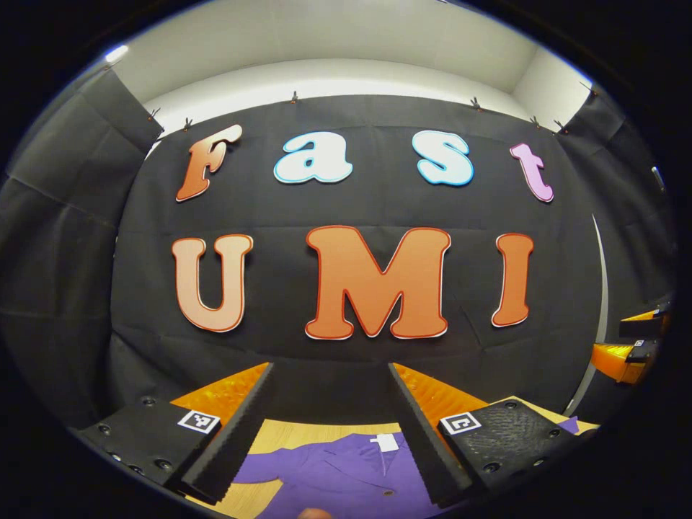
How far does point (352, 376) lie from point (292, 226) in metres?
0.526

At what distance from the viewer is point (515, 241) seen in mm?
594

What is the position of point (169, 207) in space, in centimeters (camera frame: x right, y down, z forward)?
(-70.4, -24.7, 70.9)

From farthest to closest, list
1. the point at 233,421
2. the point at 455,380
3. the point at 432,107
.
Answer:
the point at 432,107 → the point at 455,380 → the point at 233,421

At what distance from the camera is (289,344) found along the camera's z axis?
0.610 meters

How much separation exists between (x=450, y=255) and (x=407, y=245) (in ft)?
0.442

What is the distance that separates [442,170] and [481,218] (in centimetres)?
21.4

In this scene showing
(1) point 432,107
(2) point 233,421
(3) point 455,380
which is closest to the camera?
(2) point 233,421

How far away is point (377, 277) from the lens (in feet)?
1.972

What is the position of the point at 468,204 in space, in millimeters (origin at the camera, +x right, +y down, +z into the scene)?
(382, -194, 625)

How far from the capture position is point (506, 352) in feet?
1.844

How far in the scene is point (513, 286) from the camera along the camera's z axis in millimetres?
582

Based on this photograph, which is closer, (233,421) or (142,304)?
(233,421)

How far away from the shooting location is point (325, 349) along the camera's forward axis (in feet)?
1.973

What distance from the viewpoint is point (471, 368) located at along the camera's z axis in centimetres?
57.1

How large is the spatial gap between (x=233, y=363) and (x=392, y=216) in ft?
2.368

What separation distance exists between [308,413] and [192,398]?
0.723m

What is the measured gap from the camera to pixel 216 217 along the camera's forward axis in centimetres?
67.5

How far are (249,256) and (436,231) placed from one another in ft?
1.794

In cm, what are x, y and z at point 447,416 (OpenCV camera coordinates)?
(4.8, 7.9, 7.3)

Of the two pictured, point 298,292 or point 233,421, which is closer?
point 233,421

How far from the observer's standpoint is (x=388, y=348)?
586 millimetres

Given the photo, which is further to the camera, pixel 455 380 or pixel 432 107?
pixel 432 107
